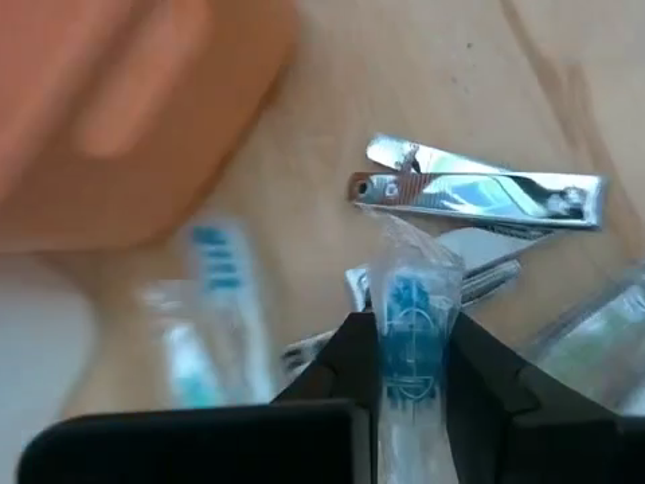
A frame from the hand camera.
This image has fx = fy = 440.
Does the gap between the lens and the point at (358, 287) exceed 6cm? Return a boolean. true
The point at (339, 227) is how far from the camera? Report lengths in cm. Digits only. 15.2
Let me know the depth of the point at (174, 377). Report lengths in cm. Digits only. 16.3
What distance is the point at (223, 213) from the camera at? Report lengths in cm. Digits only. 16.7
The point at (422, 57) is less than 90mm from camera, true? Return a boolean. false
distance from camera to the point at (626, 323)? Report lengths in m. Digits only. 0.115
